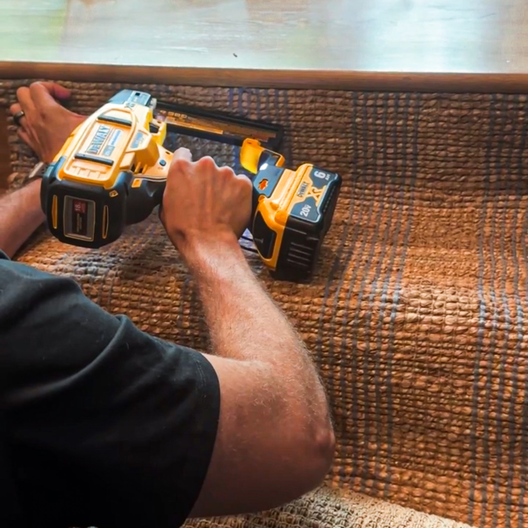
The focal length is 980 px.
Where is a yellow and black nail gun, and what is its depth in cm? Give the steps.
Location: (142, 163)
Opposite edges: (55, 159), (334, 206)
Apparent span = sqrt((334 - 55)^2 + (206 - 159)^2) = 283 px
Actual span: about 29.0 cm
Distance = focal length * actual span / apparent span = 980 * 29.0 / 283 = 100.4 cm
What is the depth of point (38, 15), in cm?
126.5
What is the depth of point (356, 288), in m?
1.009
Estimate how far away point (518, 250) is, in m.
1.058
